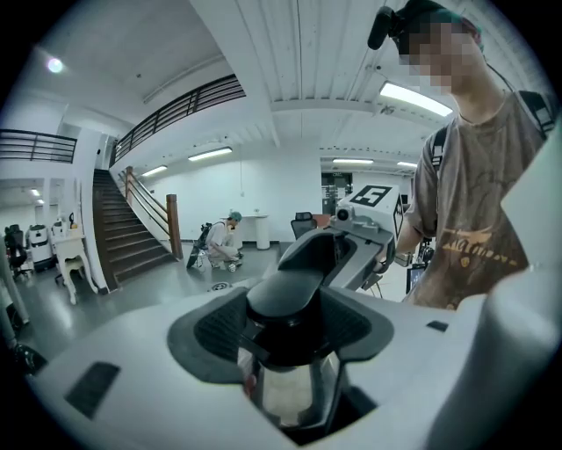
the surface at column 159, row 215 or the surface at column 391, row 170 in front: the surface at column 159, row 215
deeper of the surface at column 349, row 264 and the surface at column 190, row 172: the surface at column 190, row 172
camera depth of the surface at column 277, row 167: 3.1 m
